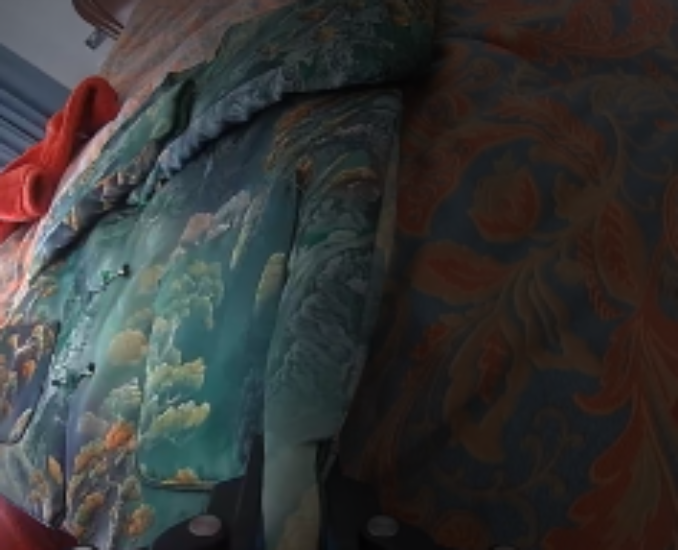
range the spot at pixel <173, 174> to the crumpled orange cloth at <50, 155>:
74.5 cm
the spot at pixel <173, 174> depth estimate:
31.5 cm
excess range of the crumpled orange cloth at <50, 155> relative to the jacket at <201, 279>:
57.6 cm
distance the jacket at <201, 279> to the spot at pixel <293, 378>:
10.9 cm
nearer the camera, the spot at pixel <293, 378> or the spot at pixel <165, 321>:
the spot at pixel <293, 378>
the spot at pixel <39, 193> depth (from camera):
74.9 cm
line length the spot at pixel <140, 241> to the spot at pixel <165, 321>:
12.1 cm
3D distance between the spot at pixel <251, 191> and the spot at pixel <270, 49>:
17.7 cm
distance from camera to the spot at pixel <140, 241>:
28.6 cm
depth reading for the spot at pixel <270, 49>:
30.5 cm
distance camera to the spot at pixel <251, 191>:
21.1 cm
